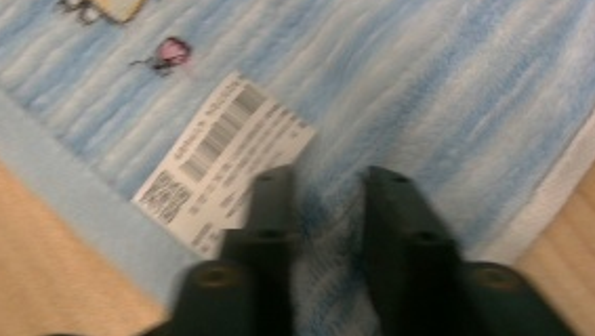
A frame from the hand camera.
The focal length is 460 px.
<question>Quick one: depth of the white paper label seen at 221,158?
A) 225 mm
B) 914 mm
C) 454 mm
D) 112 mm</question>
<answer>D</answer>
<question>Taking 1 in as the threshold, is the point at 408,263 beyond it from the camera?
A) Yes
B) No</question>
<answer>A</answer>
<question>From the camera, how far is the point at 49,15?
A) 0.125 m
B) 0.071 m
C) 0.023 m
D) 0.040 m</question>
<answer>A</answer>
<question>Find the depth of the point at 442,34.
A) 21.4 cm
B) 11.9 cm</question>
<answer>B</answer>
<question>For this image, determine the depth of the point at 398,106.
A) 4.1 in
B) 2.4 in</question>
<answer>A</answer>
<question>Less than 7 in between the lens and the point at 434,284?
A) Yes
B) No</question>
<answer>A</answer>
